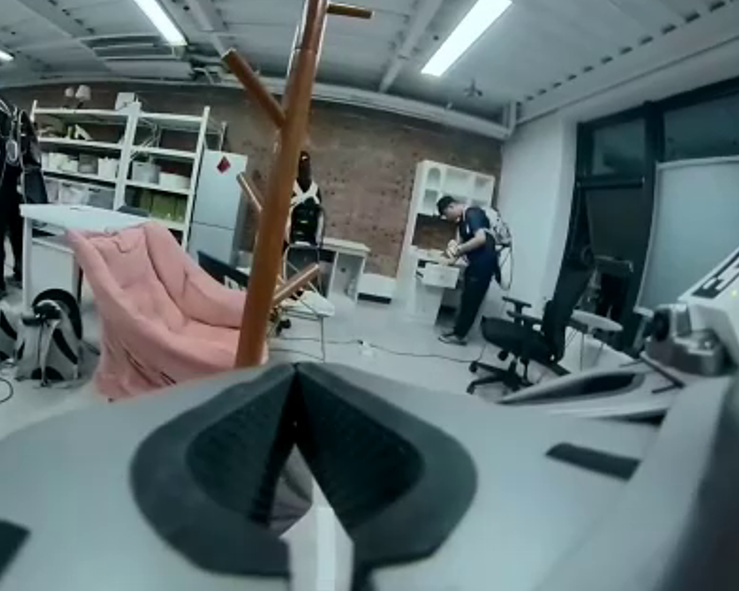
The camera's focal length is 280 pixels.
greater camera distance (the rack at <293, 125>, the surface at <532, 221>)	The surface at <532, 221>
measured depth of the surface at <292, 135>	0.26m
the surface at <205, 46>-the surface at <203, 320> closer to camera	The surface at <203, 320>
